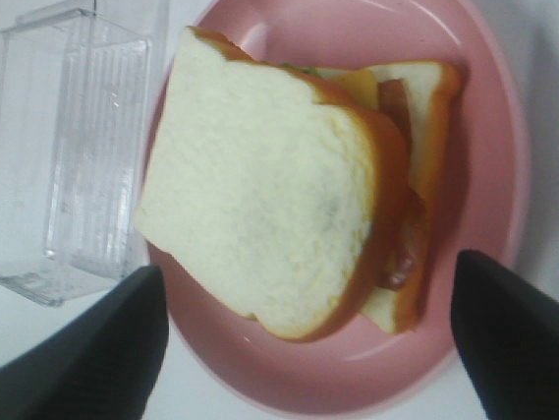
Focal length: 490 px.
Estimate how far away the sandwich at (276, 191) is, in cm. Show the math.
Actual span ≈ 10.0 cm
Edges: (228, 306), (324, 80)
Span in the image = √((324 - 228)² + (306 - 80)²) = 246 px
Depth = focal length × actual span / span in the image = 490 × 10.0 / 246 = 19.9 cm
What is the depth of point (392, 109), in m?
0.184
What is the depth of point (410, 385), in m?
0.176
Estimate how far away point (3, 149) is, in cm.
40.8
